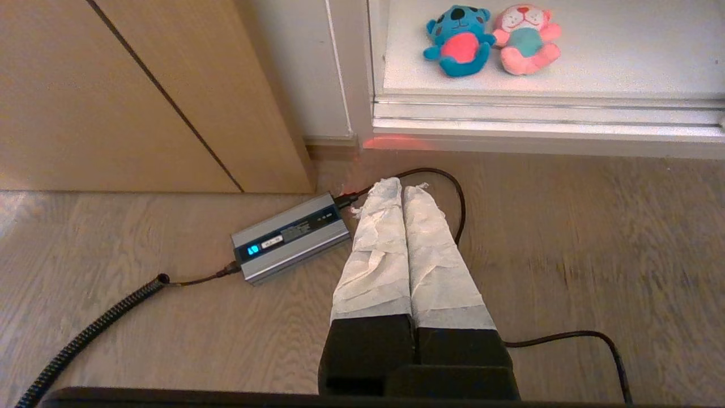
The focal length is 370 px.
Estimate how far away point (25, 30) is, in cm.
44.4
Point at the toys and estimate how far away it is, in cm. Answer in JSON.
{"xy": [460, 41], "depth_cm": 79.5}
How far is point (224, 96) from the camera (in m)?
0.535
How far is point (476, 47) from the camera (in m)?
0.797
